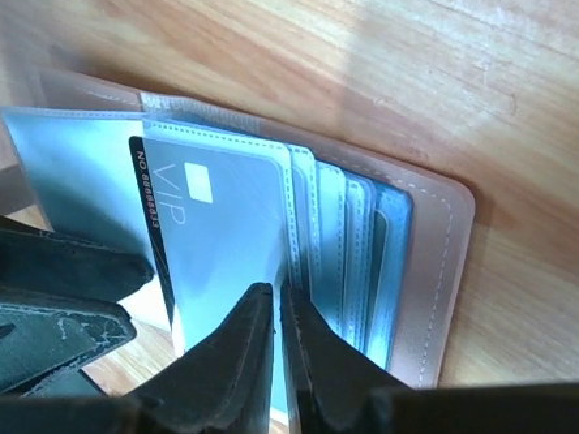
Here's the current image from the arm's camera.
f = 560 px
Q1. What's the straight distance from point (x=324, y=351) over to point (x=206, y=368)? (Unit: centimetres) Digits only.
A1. 2.0

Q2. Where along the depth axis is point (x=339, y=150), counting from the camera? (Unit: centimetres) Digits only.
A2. 13.2

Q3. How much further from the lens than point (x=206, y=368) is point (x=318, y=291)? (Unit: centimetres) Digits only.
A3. 6.0

